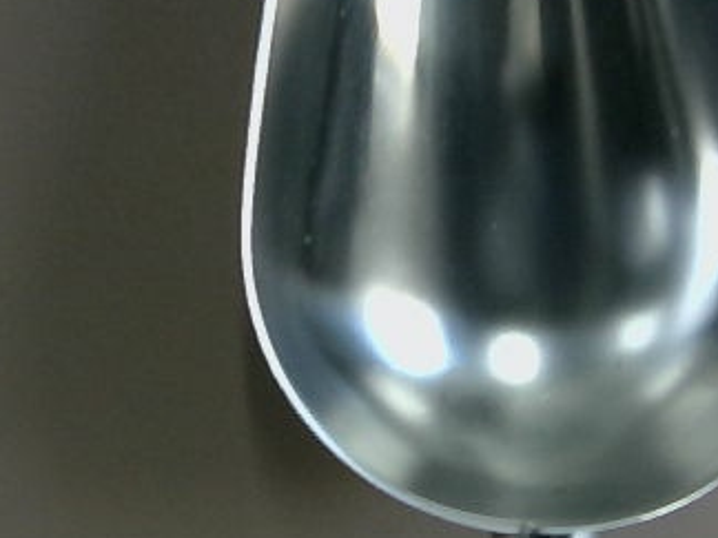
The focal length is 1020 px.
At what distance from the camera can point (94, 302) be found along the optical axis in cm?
20.5

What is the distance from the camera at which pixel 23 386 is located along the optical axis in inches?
8.17

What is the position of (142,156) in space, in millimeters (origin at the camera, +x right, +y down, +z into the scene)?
(-43, -22, 201)

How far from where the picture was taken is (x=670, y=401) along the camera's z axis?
0.161m

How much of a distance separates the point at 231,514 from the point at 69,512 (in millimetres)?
34

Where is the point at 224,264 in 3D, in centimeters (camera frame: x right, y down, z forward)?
(-2.7, -0.1, 20.5)

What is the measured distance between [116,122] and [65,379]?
0.054 meters

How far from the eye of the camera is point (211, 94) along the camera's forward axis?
0.200 m

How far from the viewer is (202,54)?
0.651 feet

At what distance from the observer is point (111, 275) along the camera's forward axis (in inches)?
8.05

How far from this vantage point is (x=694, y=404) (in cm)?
16.2

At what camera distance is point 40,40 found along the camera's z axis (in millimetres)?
198

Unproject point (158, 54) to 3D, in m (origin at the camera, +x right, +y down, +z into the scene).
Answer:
(-0.039, -0.042, 0.198)

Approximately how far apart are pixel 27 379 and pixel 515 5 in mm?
121

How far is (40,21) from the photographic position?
19.7cm
